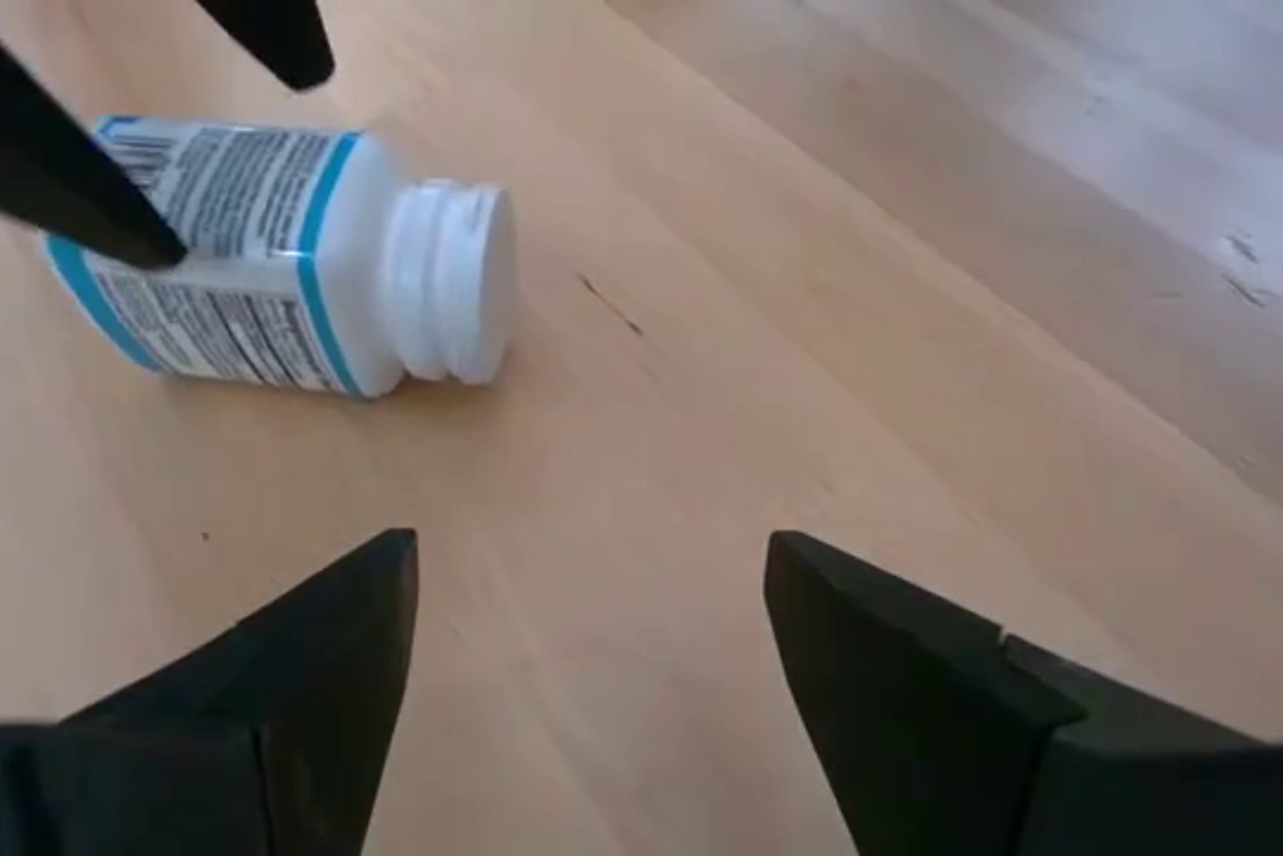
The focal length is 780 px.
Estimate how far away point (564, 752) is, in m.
0.134
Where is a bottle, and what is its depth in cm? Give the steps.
Pixel: (338, 288)
Endpoints: (266, 382), (297, 130)
Size in the image = √((297 − 266)² + (382 − 130)²) = 254 px
Actual size ≈ 5.0 cm
Distance = focal length × actual size / size in the image = 780 × 5.0 / 254 = 15.4 cm
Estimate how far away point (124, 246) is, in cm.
12.5
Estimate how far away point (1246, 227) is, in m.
0.186
